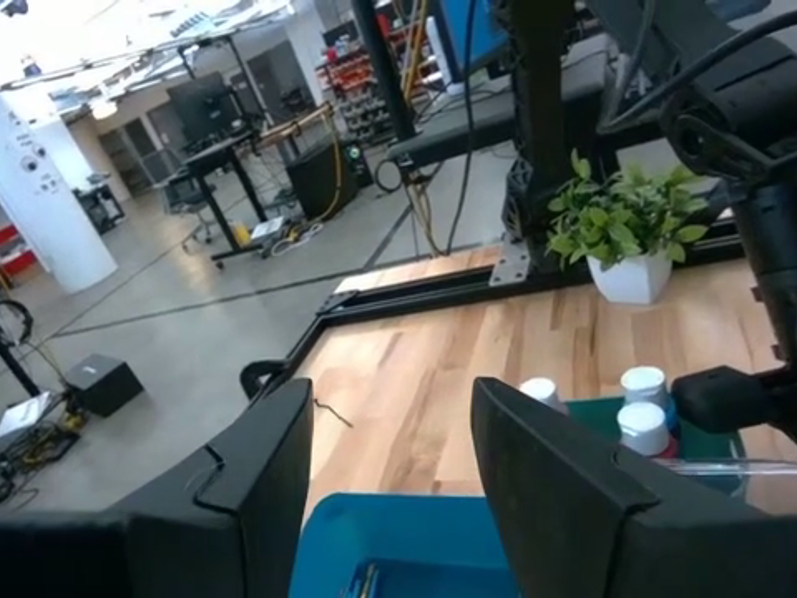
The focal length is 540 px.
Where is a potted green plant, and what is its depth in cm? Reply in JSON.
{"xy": [618, 225], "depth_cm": 53.9}
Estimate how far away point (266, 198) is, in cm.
565.9
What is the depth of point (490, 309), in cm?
73.5
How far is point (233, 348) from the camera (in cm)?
331.7
